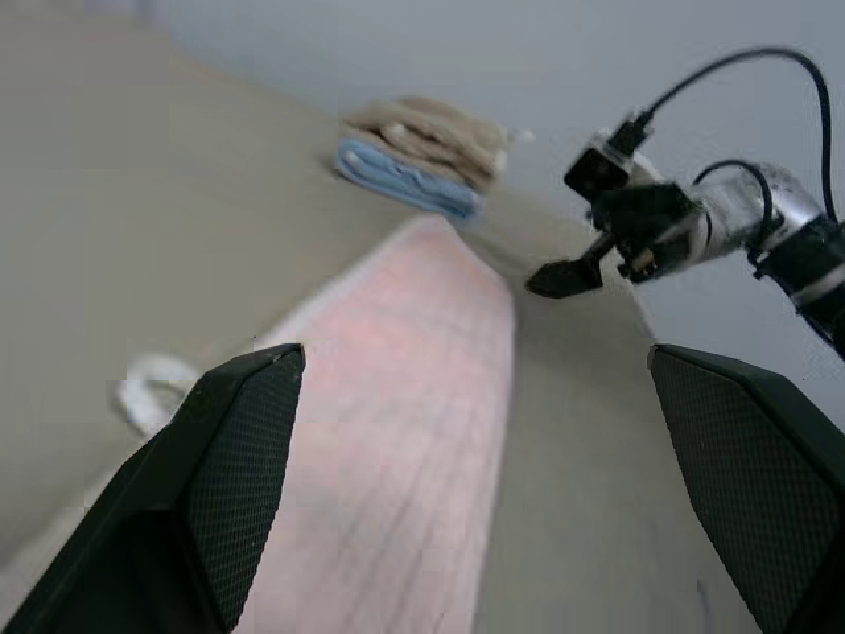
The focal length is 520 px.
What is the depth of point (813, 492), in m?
0.061
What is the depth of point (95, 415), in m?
0.175
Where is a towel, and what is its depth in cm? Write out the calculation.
Location: (362, 164)
Endpoints: (338, 153), (475, 211)
Span in the image = sqrt((475 - 338)^2 + (211 - 153)^2) = 149 px
Physical span ≈ 14.0 cm
Depth = focal length * physical span / span in the image = 520 * 14.0 / 149 = 48.9 cm
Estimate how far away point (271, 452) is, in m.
0.084
